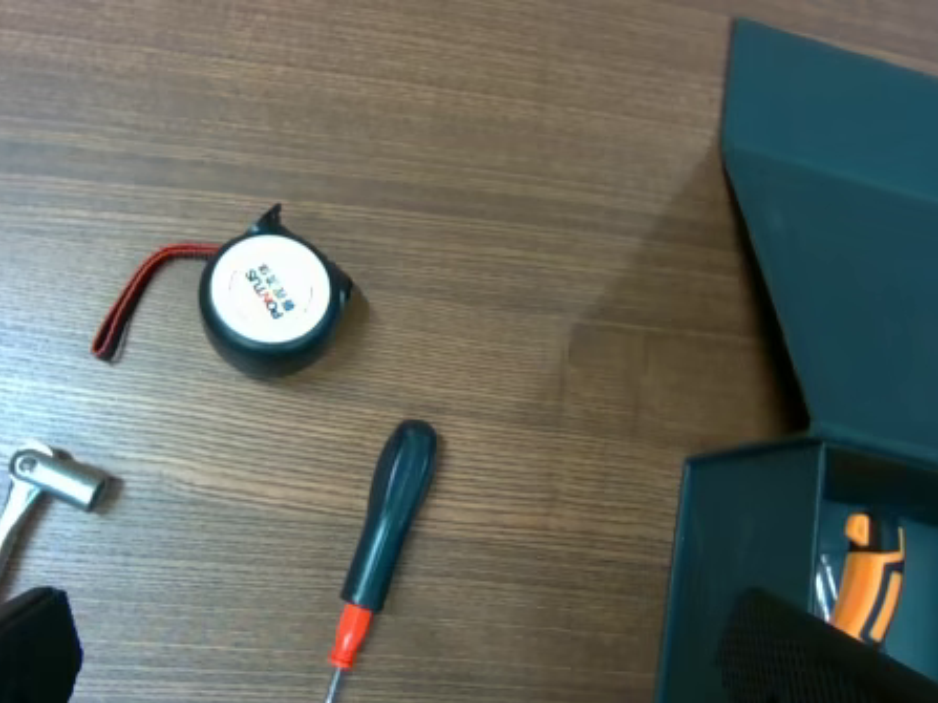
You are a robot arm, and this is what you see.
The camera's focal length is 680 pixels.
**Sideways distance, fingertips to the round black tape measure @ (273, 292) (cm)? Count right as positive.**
-4.9

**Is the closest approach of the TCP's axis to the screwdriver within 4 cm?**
No

